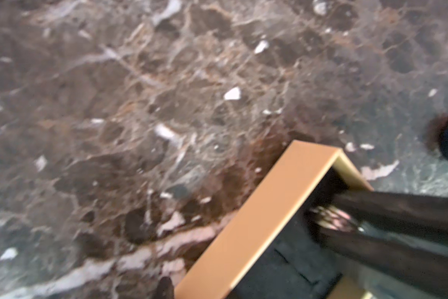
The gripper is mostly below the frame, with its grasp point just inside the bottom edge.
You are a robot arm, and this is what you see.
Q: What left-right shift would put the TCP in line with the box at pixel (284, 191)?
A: Right: 0.031 m
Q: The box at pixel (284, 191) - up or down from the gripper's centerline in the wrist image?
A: Up
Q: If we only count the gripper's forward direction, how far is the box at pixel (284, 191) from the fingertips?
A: About 0.009 m
